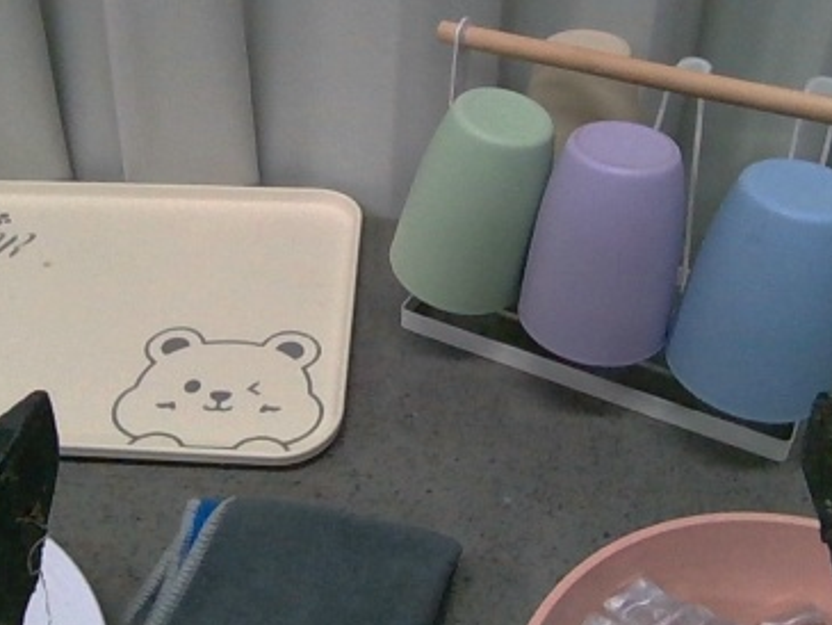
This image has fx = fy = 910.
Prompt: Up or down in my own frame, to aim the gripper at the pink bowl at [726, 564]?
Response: Down

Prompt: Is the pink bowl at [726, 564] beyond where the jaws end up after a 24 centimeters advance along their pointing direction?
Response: Nope

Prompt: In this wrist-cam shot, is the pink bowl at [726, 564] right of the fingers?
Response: Yep

